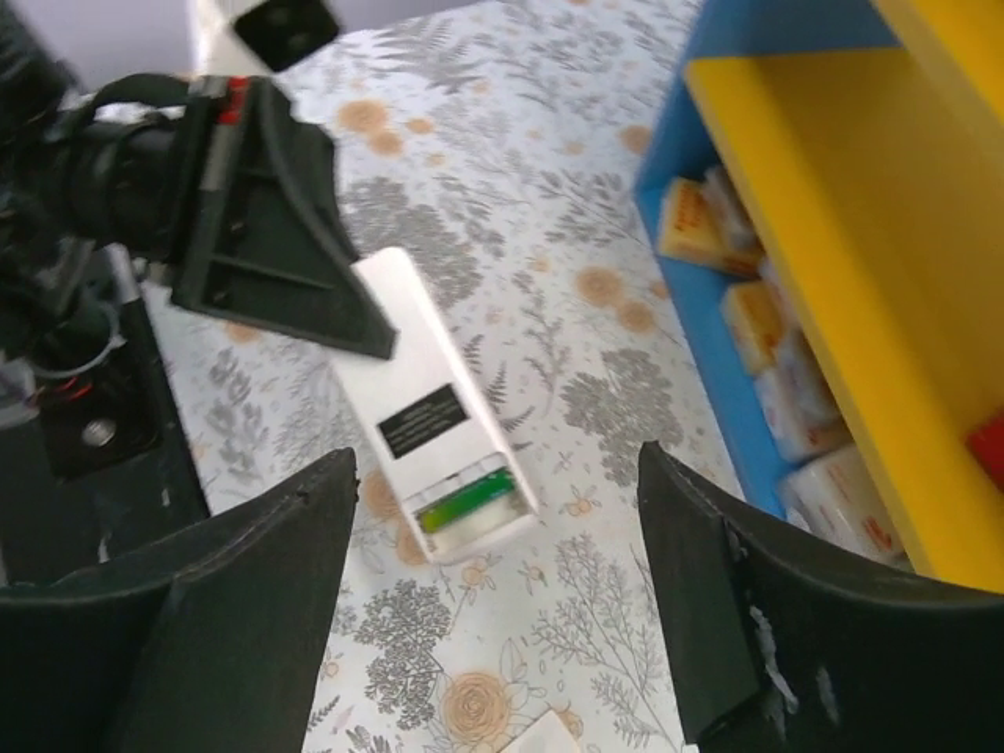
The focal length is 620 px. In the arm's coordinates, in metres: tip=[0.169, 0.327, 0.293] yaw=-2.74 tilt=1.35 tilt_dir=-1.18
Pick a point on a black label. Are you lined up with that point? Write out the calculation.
Black label: pixel (430, 416)
Where the gripper would land if lowered vertically: (471, 613)
Gap right in the picture ≈ -0.022 m
Gap up in the picture ≈ 0.053 m
Picture right, in the arm's axes = (cos(yaw), sin(yaw)) = (cos(-2.74), sin(-2.74)) = (-0.920, -0.391)
Picture up, in the arm's axes = (-sin(yaw), cos(yaw)) = (0.391, -0.920)
Move = gap right · picture right + gap up · picture up = -0.022 · (-0.920, -0.391) + 0.053 · (0.391, -0.920) = (0.041, -0.040) m
Target = tip + move = (0.169, 0.327) + (0.041, -0.040) = (0.210, 0.287) m
Distance to move = √(0.041² + (-0.040)²) = 0.057 m
Lined up (within 0.02 m)? 0.057 ≥ 0.02, so no
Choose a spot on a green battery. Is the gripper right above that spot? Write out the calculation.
Green battery: pixel (476, 494)
Where the gripper would land if lowered vertically: (471, 613)
Gap right in the picture ≈ -0.002 m
Gap up in the picture ≈ 0.025 m
Picture right, in the arm's axes = (cos(yaw), sin(yaw)) = (cos(-2.74), sin(-2.74)) = (-0.920, -0.391)
Picture up, in the arm's axes = (-sin(yaw), cos(yaw)) = (0.391, -0.920)
Move = gap right · picture right + gap up · picture up = -0.002 · (-0.920, -0.391) + 0.025 · (0.391, -0.920) = (0.012, -0.022) m
Target = tip + move = (0.169, 0.327) + (0.012, -0.022) = (0.181, 0.305) m
Distance to move = √(0.012² + (-0.022)²) = 0.025 m
Lined up (within 0.02 m)? 0.025 ≥ 0.02, so no
